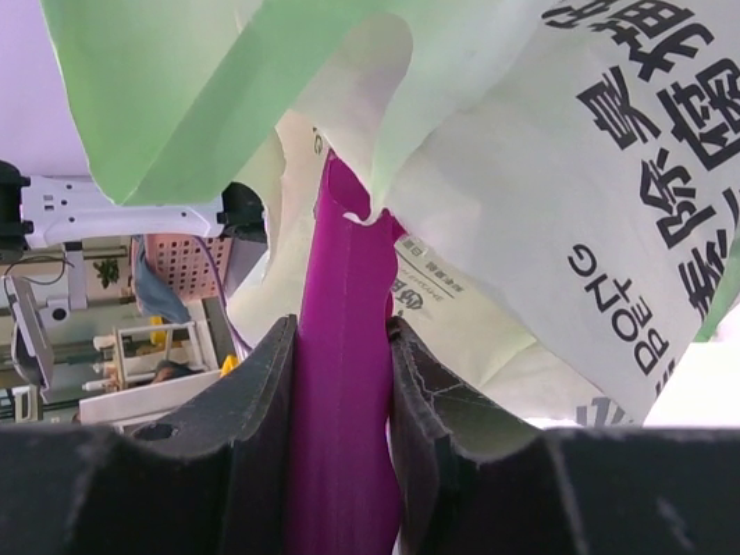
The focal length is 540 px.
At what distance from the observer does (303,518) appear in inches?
3.90

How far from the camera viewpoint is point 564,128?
5.45 inches

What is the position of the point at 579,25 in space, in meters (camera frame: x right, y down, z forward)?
(0.059, -0.071, 0.153)

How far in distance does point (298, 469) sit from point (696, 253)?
115mm

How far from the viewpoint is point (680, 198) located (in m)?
0.14

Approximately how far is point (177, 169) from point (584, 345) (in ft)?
0.33

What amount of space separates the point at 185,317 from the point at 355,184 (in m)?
1.00

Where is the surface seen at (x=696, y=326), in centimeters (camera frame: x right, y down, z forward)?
(8.5, 1.3, 14.3)

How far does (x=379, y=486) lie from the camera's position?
0.10 metres

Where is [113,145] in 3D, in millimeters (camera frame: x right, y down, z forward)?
(-58, -30, 121)

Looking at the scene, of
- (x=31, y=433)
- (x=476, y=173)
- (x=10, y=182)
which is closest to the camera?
(x=31, y=433)

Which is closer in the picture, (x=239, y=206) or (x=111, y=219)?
(x=111, y=219)

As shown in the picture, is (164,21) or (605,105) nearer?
(164,21)

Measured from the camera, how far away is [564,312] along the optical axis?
12.2 cm

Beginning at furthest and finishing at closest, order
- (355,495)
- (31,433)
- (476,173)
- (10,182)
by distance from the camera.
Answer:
(10,182), (476,173), (355,495), (31,433)

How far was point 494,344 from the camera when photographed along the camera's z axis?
203 mm

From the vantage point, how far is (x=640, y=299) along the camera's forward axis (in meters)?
0.13

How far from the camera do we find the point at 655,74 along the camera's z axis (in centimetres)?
15.0

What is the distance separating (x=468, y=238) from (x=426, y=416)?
0.05 meters

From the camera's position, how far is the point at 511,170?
132mm

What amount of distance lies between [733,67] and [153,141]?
0.517 ft

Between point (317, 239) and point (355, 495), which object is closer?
point (355, 495)

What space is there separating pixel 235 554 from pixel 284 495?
0.139ft
